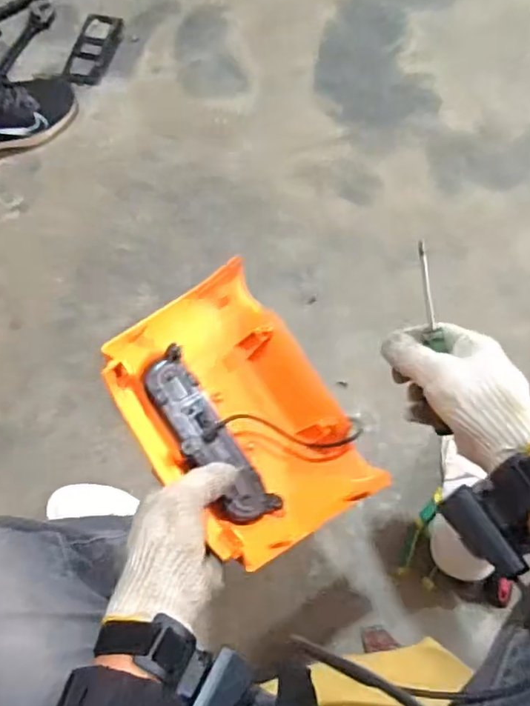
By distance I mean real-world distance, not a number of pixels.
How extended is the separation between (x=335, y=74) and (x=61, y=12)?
0.518 metres

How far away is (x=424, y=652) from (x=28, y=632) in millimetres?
341

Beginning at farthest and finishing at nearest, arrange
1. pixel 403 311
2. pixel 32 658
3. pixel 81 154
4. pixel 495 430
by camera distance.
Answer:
pixel 81 154
pixel 403 311
pixel 495 430
pixel 32 658

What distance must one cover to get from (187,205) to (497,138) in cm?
53.2

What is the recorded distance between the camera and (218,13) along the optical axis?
1.114 m

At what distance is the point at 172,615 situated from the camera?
1.239 feet

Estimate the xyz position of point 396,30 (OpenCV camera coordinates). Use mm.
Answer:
(238, -588, 1100)

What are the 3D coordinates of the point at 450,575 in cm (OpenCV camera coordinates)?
(26.0, 31.5, 81.2)

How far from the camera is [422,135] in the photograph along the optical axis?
103.5 cm

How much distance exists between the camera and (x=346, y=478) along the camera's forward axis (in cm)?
52.9

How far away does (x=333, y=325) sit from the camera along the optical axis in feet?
3.033

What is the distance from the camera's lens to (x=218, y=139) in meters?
1.012

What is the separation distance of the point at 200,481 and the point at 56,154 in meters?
0.784

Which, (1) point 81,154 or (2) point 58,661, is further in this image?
(1) point 81,154

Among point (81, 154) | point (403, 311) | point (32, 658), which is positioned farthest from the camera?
point (81, 154)

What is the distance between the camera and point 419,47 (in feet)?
3.539

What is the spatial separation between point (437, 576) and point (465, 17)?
0.944m

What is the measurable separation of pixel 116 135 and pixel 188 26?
10.36 inches

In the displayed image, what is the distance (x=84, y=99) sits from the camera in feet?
3.387

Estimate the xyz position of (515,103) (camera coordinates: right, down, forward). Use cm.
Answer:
(41.4, -41.3, 100.7)

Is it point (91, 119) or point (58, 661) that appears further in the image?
point (91, 119)

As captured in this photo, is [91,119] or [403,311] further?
[91,119]

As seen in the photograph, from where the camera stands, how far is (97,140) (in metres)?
1.012
